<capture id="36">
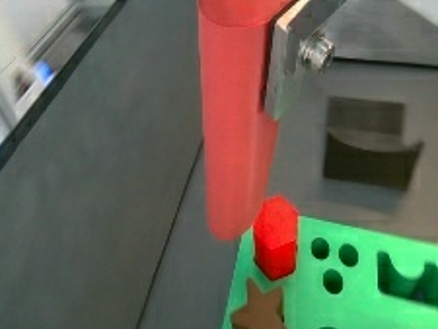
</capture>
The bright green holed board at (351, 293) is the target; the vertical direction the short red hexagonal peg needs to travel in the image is down.
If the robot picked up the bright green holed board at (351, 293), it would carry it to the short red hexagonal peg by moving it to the left in the frame.
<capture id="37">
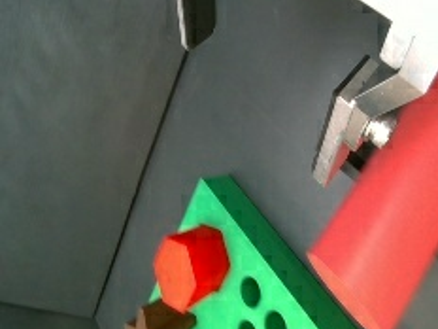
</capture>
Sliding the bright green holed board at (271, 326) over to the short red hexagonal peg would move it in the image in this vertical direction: up.
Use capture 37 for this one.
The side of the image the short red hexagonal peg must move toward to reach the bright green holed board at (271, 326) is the right.
